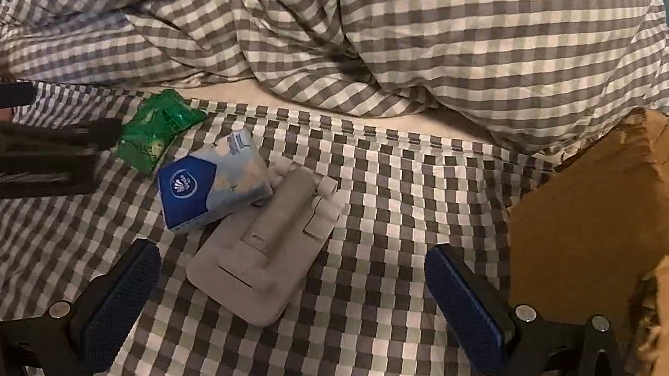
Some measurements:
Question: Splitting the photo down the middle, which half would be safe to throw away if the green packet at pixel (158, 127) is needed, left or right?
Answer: right

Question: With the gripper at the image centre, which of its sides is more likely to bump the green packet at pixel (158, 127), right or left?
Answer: left

